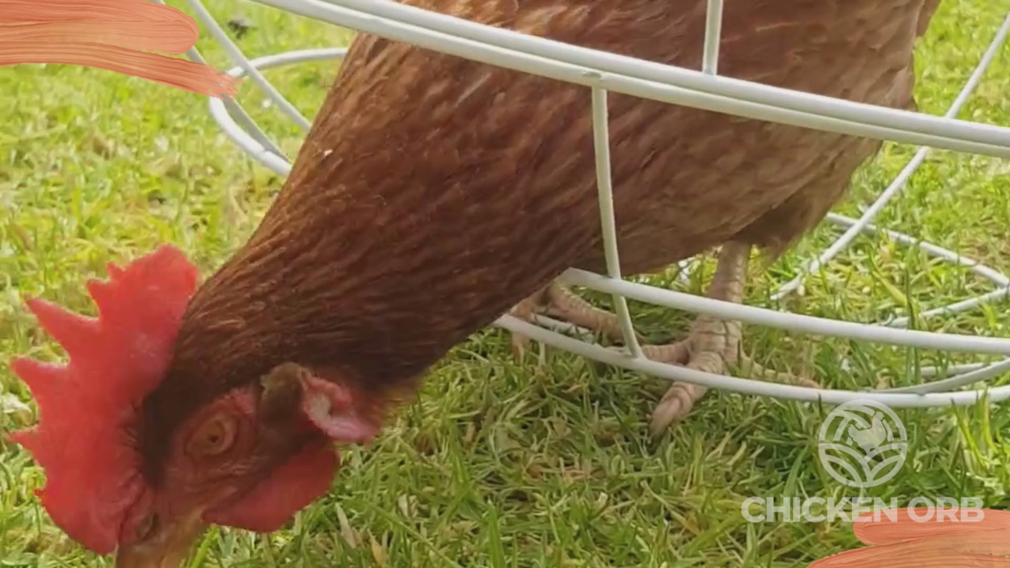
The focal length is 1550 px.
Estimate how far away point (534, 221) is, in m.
0.504
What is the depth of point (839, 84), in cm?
52.3
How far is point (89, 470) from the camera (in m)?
0.499
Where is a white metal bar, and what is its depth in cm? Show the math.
Pixel: (610, 213)
Endpoints: (594, 88), (634, 355)
Size in the image = sqrt((634 - 594)**2 + (355 - 88)**2) = 270 px
Physical size ~ 8.5 cm
Depth = focal length * physical size / size in the image = 1550 * 8.5 / 270 = 48.8 cm
